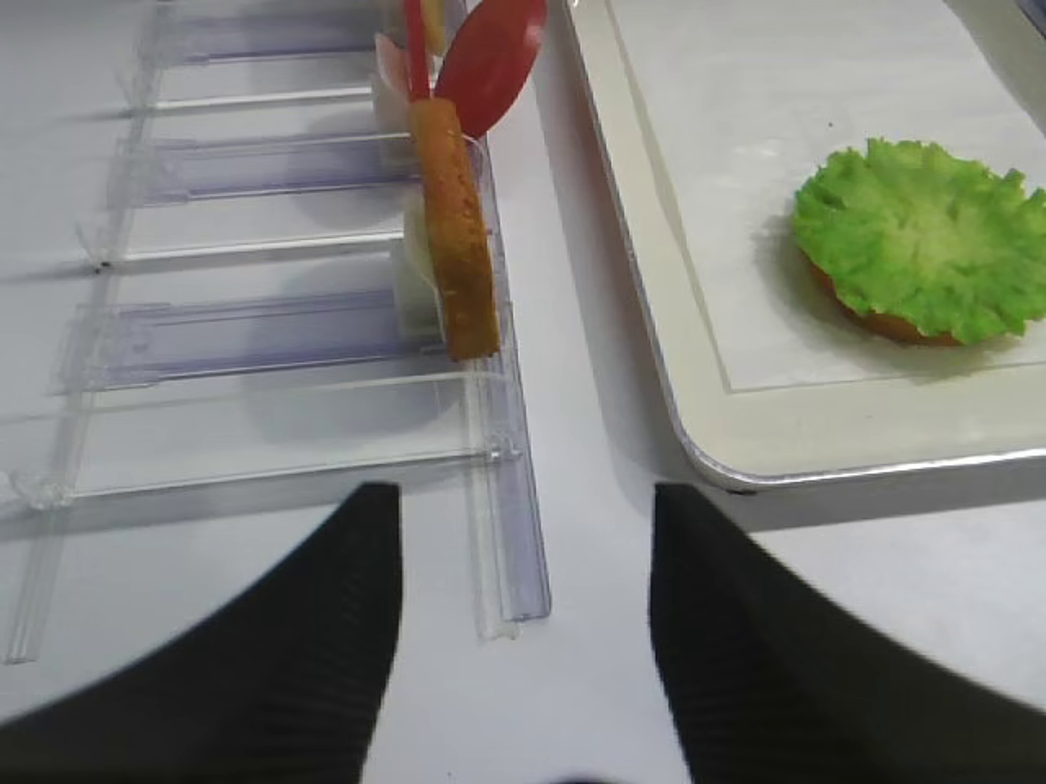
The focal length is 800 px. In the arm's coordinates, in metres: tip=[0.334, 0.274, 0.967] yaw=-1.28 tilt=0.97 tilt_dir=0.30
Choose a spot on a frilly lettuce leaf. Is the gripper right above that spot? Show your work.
Frilly lettuce leaf: pixel (924, 237)
Spot straight below the gripper: (533, 730)
Error right in the image ≈ 0.175 m
Error up in the image ≈ 0.193 m
Image right, in the arm's axes = (cos(yaw), sin(yaw)) = (cos(-1.28), sin(-1.28)) = (0.287, -0.958)
Image up, in the arm's axes = (-sin(yaw), cos(yaw)) = (0.958, 0.287)
Move = error right × image right + error up × image up = 0.175 × (0.287, -0.958) + 0.193 × (0.958, 0.287) = (0.235, -0.112) m
Goal = tip + move = (0.334, 0.274) + (0.235, -0.112) = (0.569, 0.162) m
Length of the move = √(0.235² + (-0.112)²) = 0.260 m
Lined up (within 0.02 m)? 0.260 ≥ 0.02, so no
